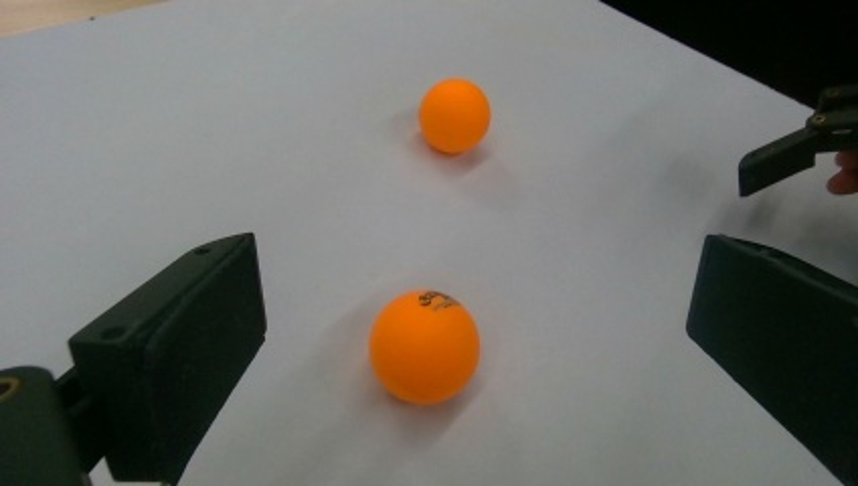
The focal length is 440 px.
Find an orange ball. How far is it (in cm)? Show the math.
Location: (423, 339)
Edges: (424, 290), (424, 403)
Span in the image = 403 - 290 = 113 px
True span ~ 3.8 cm
Distance from the camera = focal length * true span / span in the image = 440 * 3.8 / 113 = 14.8 cm
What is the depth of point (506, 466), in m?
0.160
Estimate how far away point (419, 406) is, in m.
0.168
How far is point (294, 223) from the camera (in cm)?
20.7
